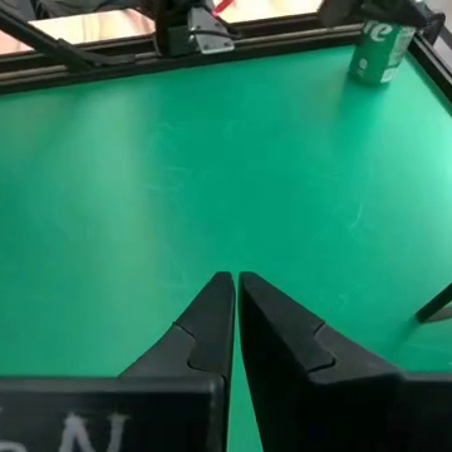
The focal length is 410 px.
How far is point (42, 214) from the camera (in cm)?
47.6
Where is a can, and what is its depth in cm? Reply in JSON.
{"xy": [379, 52], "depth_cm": 54.0}
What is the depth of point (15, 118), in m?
0.56
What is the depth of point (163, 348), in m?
0.07
